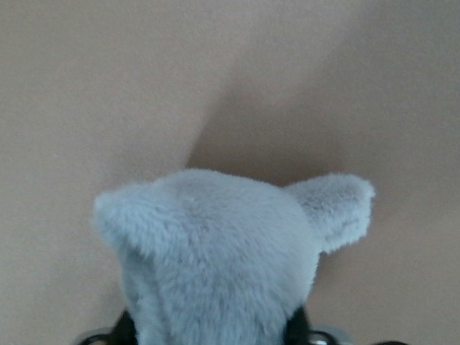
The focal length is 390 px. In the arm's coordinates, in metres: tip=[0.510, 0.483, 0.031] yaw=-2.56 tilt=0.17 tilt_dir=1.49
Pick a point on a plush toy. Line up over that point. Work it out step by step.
Plush toy: at (220, 262)
Going straight down, the gripper lands at: (226, 268)
Gap right in the image ≈ 0.008 m
Gap up in the image ≈ 0.039 m
Image right, in the arm's axes = (cos(yaw), sin(yaw)) = (cos(-2.56), sin(-2.56)) = (-0.836, -0.549)
Image up, in the arm's axes = (-sin(yaw), cos(yaw)) = (0.549, -0.836)
Move = gap right · image right + gap up · image up = 0.008 · (-0.836, -0.549) + 0.039 · (0.549, -0.836) = (0.015, -0.037) m
Target = tip + move = (0.510, 0.483) + (0.015, -0.037) = (0.525, 0.446) m
Distance to move = √(0.015² + (-0.037)²) = 0.040 m
Lined up before moving (within 0.02 m)? 0.040 ≥ 0.02, so no
